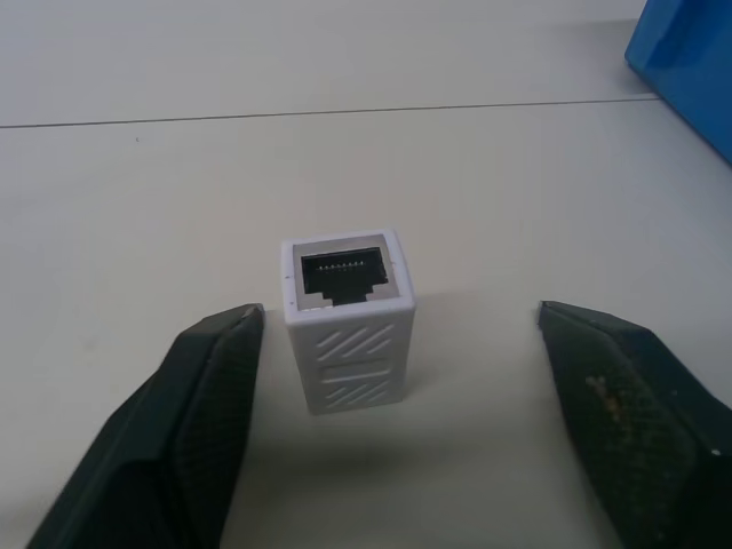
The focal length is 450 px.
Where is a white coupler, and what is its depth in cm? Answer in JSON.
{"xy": [347, 323], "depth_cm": 7.7}
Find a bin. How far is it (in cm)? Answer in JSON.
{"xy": [689, 45], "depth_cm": 15.5}
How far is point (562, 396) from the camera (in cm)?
9.2
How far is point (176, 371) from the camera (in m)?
0.067
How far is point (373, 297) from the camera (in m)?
0.079
